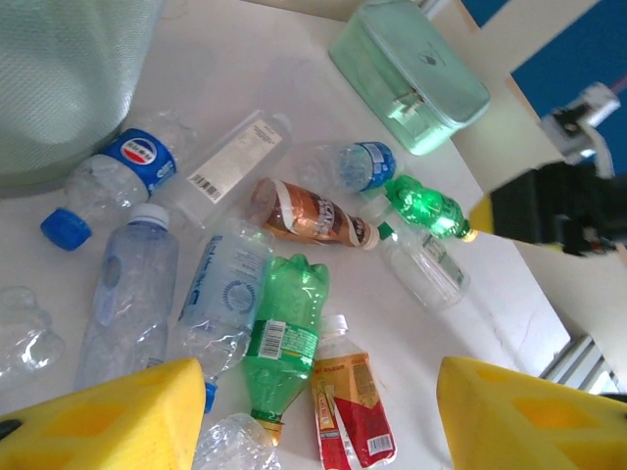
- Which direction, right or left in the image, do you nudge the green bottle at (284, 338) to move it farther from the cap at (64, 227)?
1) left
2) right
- 2
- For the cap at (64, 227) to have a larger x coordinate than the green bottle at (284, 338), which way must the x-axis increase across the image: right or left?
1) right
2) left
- 2
